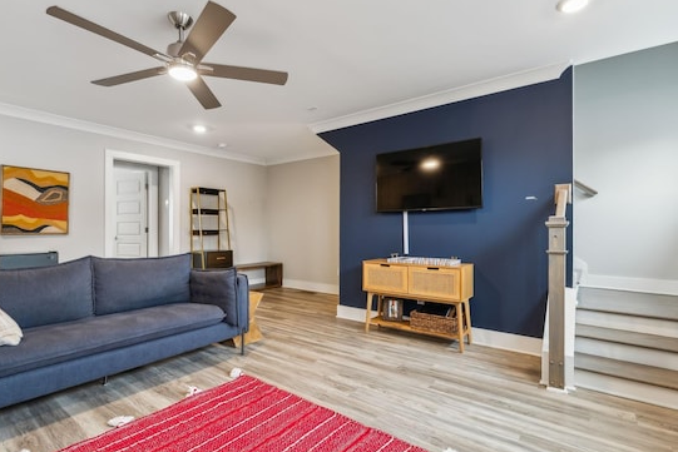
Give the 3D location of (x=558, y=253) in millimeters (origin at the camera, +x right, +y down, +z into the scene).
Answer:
(1578, 201, 2484)

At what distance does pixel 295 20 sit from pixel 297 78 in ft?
2.92

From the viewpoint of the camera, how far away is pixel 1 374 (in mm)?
1824

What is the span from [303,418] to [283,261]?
490 cm

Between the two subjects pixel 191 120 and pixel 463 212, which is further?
pixel 191 120

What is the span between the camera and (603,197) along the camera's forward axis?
4.09 m

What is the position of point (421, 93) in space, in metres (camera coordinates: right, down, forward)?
(0.86, -1.38, 3.63)

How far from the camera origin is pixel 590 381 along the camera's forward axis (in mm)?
2400

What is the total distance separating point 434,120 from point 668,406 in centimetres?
297

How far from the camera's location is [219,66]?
221cm

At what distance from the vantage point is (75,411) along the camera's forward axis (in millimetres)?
2073

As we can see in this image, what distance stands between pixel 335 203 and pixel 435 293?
124 inches

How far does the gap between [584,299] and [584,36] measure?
7.55 ft

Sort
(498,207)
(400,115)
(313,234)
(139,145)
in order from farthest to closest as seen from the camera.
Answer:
(313,234) → (139,145) → (400,115) → (498,207)

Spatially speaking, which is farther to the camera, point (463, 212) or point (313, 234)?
point (313, 234)

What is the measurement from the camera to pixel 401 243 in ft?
13.1

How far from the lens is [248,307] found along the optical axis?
311cm

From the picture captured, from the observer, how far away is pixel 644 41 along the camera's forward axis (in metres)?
2.64

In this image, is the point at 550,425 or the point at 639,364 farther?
the point at 639,364

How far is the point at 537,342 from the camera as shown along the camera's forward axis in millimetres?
3083

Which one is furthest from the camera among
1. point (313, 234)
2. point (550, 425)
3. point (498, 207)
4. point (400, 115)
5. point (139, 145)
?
point (313, 234)

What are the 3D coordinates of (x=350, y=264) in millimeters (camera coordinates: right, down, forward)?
(142, 501, 4394)

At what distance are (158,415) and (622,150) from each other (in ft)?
16.9
